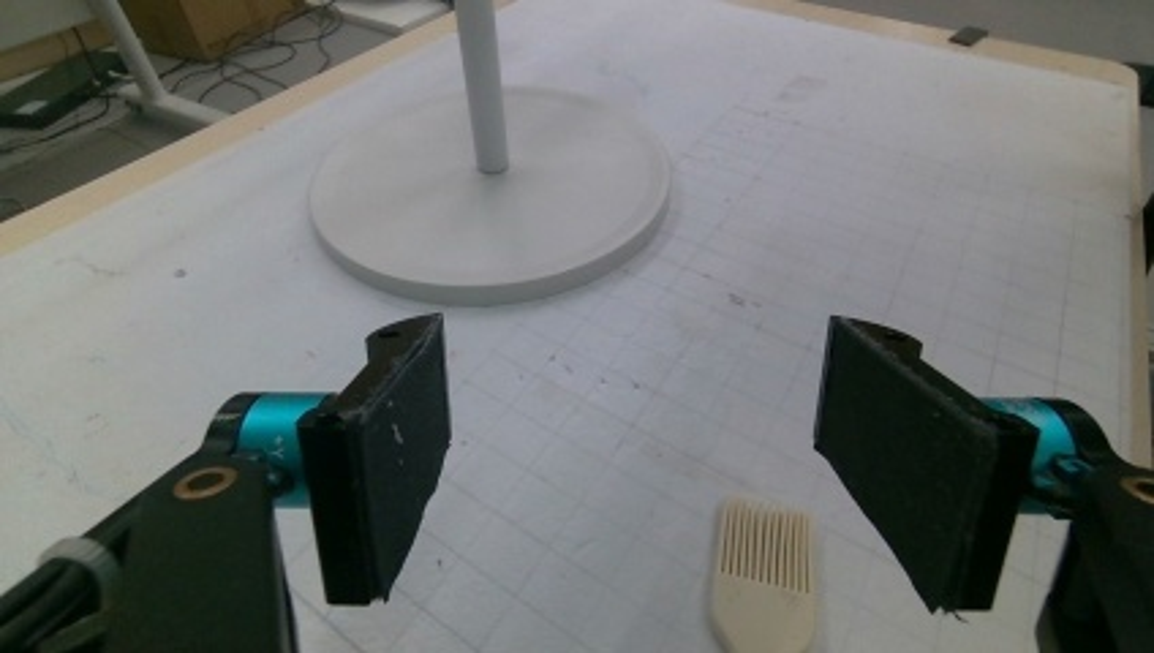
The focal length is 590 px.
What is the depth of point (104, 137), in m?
1.579
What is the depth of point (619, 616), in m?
0.188
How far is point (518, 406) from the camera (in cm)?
24.4
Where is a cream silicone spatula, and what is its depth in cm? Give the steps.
Location: (763, 575)
Opposite edges: (714, 575), (812, 575)
Size in pixels = 812 - 714 = 98 px
Actual size ~ 3.2 cm
Depth = focal length * actual size / size in pixels = 590 * 3.2 / 98 = 19.3 cm
